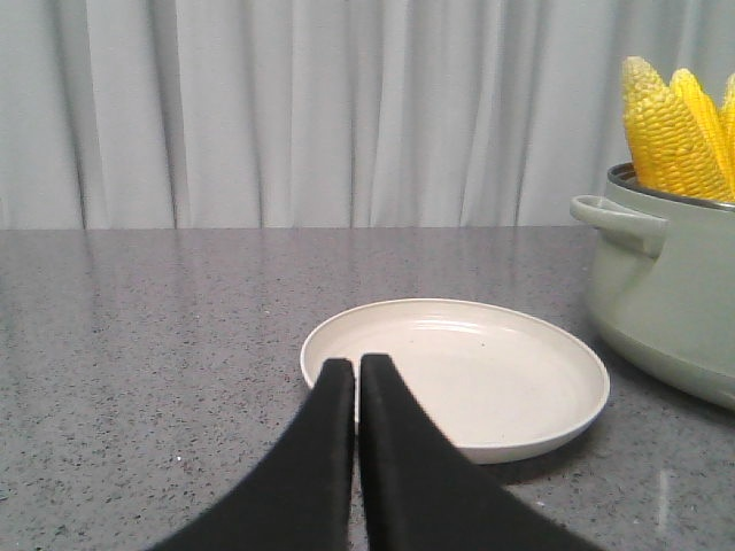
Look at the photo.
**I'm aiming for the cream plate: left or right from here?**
right

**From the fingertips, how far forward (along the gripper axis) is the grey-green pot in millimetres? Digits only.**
223

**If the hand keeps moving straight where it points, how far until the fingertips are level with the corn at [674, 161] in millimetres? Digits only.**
265

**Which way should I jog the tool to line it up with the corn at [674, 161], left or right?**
right

